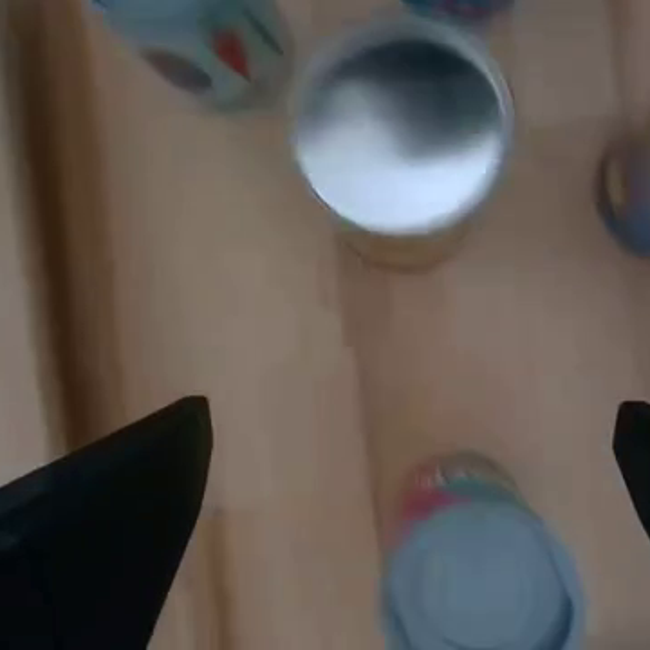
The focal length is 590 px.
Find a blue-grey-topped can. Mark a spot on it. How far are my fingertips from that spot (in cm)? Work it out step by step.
Where the fingertips would meet: pixel (428, 432), depth ≈ 11.0 cm
Blue-grey-topped can: pixel (481, 584), depth ≈ 19.4 cm
Ahead = object depth − fingertip depth = 19.4 − 11.0 = 8.4 cm
Right of the fingertips ≈ 2.5 cm
Down from the fingertips ≈ 6.6 cm
Distance = √(ahead² + right² + down²) = √(8.4² + 2.5² + 6.6²) = 11.0 cm
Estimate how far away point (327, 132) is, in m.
0.180
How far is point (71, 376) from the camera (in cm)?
28.2
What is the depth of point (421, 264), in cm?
25.6
